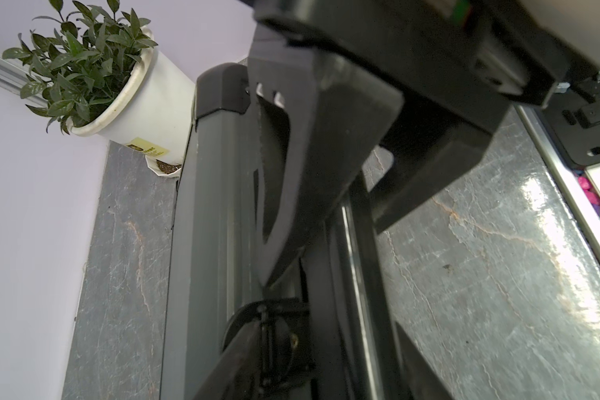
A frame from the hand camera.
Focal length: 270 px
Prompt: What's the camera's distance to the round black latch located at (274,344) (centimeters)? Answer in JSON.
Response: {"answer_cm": 8.4}

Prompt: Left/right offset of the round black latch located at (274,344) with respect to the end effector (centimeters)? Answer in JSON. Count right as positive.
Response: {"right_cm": -1.3}

